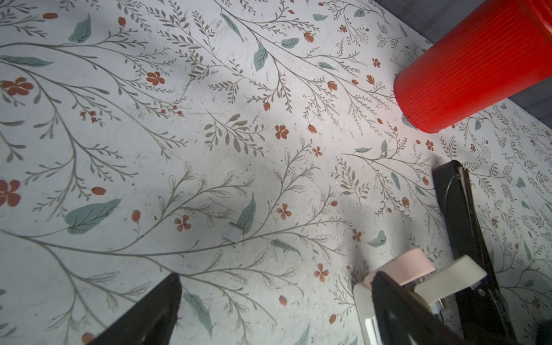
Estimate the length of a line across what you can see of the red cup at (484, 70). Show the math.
Physical span ≈ 9.6 cm
Endpoints: (460, 22), (499, 100)
Span in the image = √((499 - 460)² + (100 - 22)²) = 87 px
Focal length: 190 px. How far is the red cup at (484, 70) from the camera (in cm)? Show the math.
Distance from the camera = focal length · physical span / span in the image = 190 · 9.6 / 87 = 21.0 cm
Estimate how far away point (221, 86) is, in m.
0.20
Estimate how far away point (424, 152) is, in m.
0.28
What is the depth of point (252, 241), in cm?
16.8
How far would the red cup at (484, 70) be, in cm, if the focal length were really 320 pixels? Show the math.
Distance from the camera = focal length · physical span / span in the image = 320 · 9.6 / 87 = 35.3 cm
